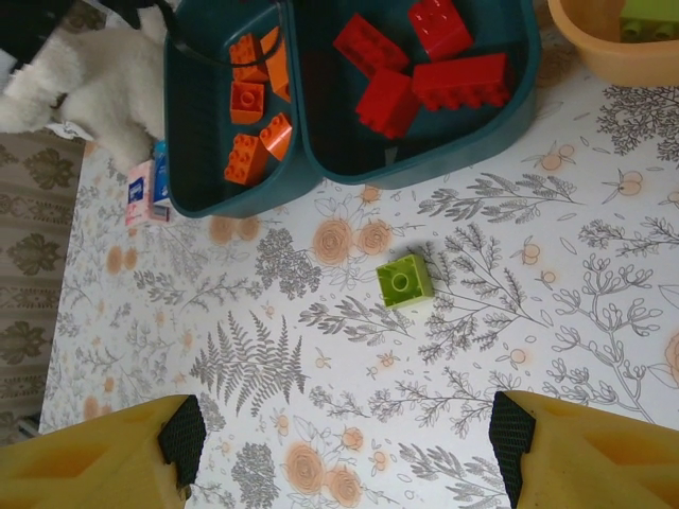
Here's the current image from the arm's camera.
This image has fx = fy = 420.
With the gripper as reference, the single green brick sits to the right.
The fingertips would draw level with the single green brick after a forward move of 197 millimeters.
